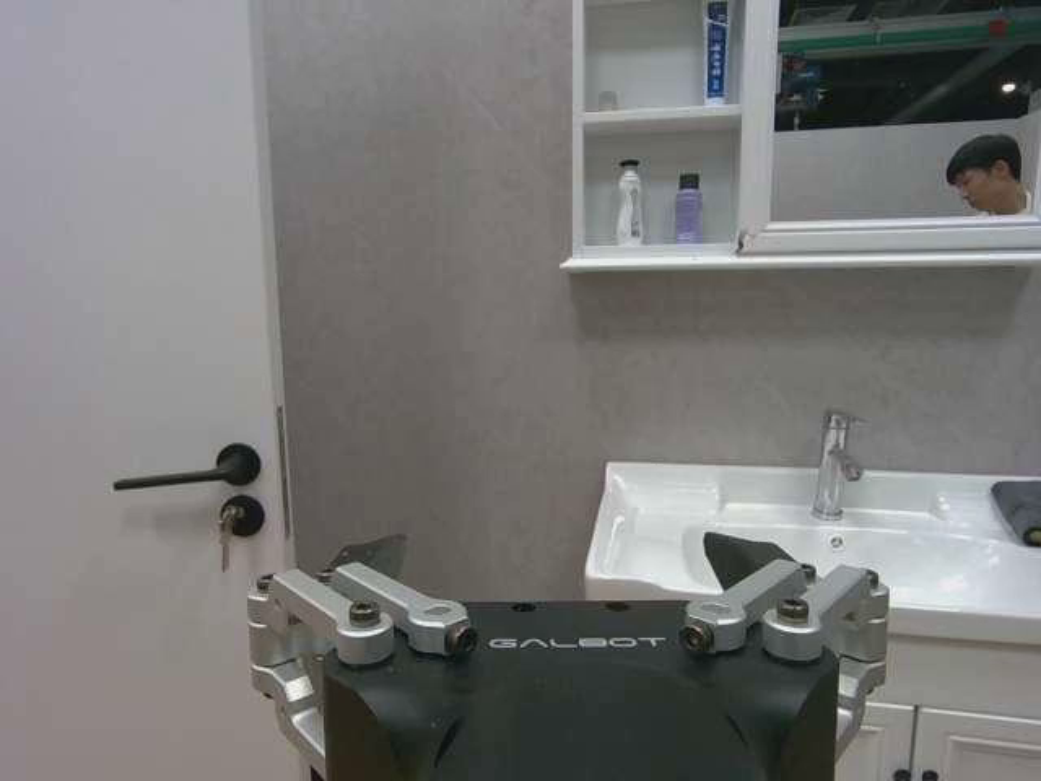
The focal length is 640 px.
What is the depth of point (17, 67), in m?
0.665
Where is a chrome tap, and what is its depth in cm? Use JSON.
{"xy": [840, 467], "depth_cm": 106.1}
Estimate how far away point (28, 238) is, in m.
0.695
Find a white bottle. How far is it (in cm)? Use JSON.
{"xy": [630, 191], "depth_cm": 106.3}
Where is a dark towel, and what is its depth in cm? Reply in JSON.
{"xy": [1017, 497], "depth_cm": 103.0}
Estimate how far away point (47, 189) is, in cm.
68.6
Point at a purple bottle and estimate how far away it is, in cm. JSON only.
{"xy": [688, 199], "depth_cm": 104.8}
